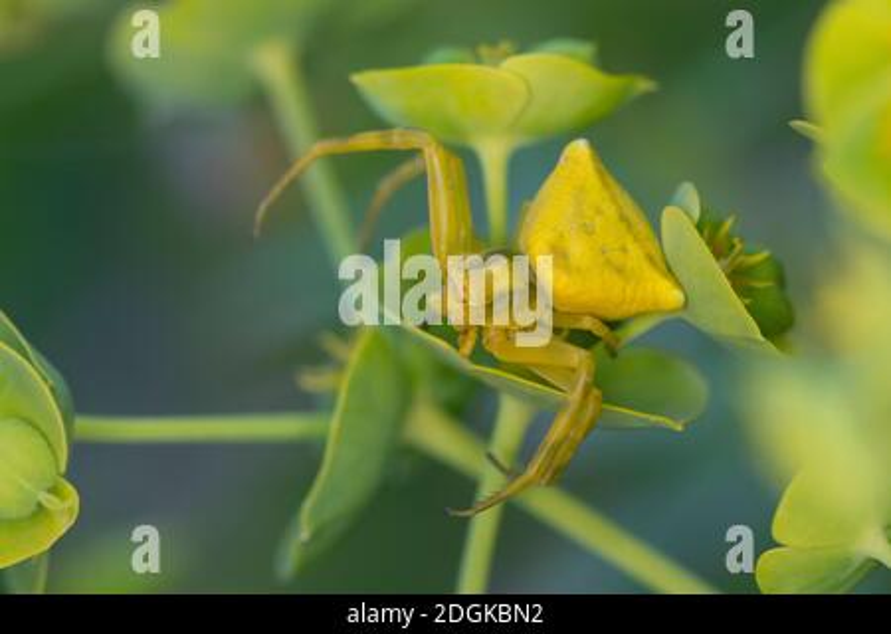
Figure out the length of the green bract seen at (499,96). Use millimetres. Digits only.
11
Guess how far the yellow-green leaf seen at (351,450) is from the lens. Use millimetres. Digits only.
97
